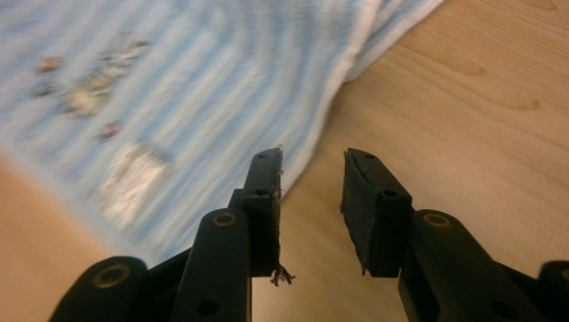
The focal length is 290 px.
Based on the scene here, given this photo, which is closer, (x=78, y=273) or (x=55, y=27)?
(x=78, y=273)

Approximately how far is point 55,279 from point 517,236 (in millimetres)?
244

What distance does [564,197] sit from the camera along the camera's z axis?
149 mm

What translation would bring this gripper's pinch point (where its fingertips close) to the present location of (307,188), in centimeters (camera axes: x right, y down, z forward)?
(0.4, 0.8, 4.5)

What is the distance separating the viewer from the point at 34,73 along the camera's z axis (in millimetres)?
179

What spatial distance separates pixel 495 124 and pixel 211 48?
168mm

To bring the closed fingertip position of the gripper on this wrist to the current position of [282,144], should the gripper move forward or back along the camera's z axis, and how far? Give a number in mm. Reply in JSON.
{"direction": "forward", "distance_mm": 51}

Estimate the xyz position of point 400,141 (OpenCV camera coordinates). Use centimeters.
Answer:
(6.4, -1.0, 15.9)

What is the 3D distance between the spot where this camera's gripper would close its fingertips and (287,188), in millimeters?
47

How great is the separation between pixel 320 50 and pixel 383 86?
4.2 cm

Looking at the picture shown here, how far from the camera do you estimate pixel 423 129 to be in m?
0.160

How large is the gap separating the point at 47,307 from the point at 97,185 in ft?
0.223

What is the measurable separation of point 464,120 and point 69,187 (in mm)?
225

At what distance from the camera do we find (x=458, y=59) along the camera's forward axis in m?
0.166

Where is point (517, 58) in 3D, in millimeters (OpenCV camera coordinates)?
(132, -58, 164)

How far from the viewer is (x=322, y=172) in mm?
159

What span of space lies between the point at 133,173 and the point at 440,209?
0.554 feet

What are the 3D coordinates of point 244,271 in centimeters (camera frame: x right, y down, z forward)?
(-0.7, 2.1, 5.6)

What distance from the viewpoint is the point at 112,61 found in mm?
179

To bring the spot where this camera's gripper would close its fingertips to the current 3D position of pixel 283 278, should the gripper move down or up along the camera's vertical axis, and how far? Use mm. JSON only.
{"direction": "down", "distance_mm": 54}

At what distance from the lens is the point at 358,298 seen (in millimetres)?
146

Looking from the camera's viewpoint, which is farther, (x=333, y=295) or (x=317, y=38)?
(x=317, y=38)

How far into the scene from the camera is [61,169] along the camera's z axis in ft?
0.548

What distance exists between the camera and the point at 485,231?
0.149 meters
